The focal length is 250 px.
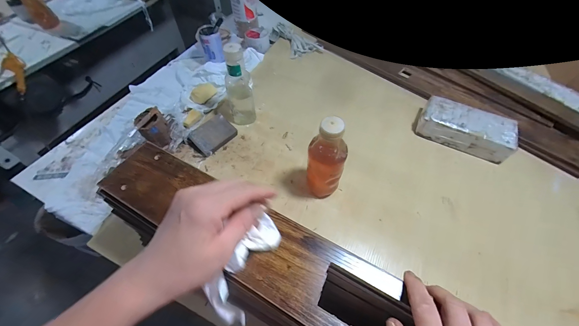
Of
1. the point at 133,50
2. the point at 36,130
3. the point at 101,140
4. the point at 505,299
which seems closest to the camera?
the point at 505,299

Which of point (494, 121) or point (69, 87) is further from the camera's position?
point (69, 87)

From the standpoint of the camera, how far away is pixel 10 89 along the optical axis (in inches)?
31.01

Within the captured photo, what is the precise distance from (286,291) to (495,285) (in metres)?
0.443

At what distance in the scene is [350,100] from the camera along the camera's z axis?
0.712m

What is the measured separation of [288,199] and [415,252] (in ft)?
0.881

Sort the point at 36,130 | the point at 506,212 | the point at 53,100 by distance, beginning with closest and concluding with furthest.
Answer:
the point at 506,212 → the point at 53,100 → the point at 36,130

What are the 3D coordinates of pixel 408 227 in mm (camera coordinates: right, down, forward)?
(242, 132, 503)

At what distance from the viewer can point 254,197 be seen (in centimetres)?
23.7

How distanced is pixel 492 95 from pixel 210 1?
147.9 cm

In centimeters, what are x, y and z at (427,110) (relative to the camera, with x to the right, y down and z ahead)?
(34.7, -13.2, 62.1)

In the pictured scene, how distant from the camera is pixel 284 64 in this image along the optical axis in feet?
2.671

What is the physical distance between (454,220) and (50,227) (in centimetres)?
141.4

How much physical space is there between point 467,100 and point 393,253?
0.498 meters

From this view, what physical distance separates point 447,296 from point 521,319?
341mm

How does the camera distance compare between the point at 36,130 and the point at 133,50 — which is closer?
the point at 36,130

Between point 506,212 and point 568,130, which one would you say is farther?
point 568,130

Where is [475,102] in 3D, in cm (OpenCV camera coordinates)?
(51.0, -16.8, 67.9)

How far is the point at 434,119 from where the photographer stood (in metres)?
0.593

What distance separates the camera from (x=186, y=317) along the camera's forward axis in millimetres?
1119

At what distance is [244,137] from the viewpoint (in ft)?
2.092

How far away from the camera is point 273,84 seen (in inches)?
29.70

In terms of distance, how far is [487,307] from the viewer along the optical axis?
435 millimetres
